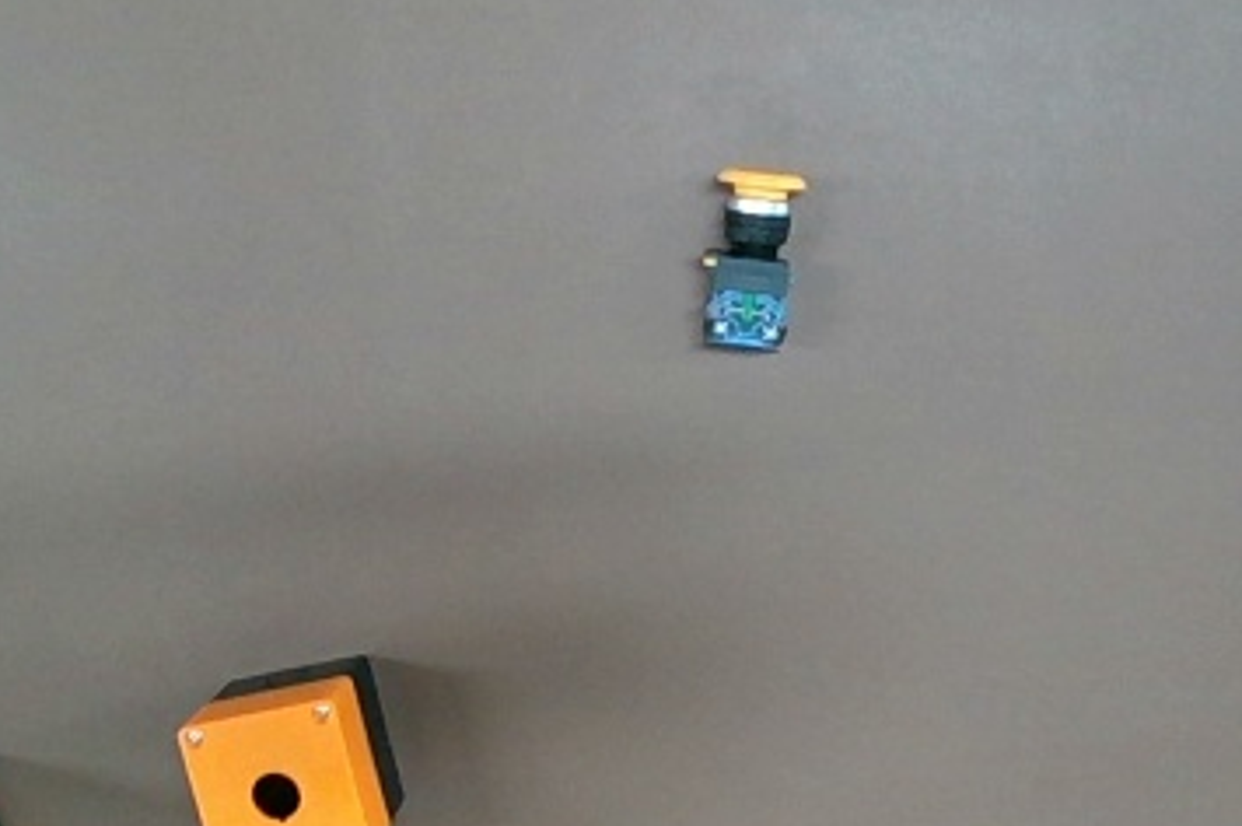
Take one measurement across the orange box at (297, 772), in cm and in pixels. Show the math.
True size ≈ 8.6 cm
Endpoints: (196, 798), (390, 750)
Size in the image = √((390 − 196)² + (798 − 750)²) = 200 px
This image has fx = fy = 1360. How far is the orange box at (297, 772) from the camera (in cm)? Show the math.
Distance from the camera = focal length × true size / size in the image = 1360 × 8.6 / 200 = 58.5 cm
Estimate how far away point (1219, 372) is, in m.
0.620
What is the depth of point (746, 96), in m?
0.605
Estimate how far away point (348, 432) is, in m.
0.631
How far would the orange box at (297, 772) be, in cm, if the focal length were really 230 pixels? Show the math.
Distance from the camera = focal length × true size / size in the image = 230 × 8.6 / 200 = 9.9 cm
